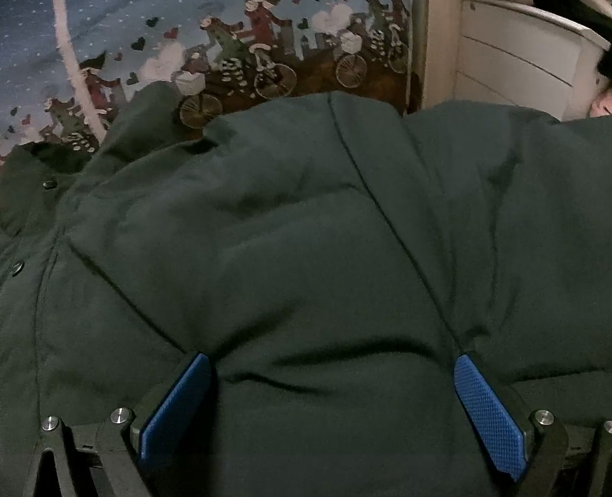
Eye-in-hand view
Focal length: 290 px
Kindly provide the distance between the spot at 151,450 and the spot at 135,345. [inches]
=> 1.9 in.
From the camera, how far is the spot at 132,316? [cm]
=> 10.2 cm.
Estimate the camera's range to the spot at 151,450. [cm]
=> 5.7 cm.
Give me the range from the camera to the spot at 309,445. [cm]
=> 7.8 cm.
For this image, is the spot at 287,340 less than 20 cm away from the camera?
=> Yes.
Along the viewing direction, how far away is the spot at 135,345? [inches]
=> 3.8 in.
